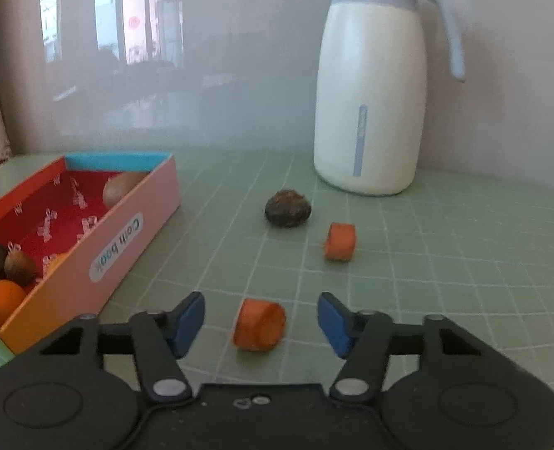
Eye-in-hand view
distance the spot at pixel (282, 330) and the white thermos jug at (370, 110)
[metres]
0.229 m
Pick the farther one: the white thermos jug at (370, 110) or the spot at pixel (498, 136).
I think the spot at pixel (498, 136).
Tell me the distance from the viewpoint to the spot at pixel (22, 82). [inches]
About 18.7 in from the camera.
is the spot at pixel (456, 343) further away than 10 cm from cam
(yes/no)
No
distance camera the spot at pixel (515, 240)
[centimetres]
It's roughly 26.8 cm from the lens.
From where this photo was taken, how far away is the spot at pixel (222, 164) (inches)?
Roughly 16.5 in.
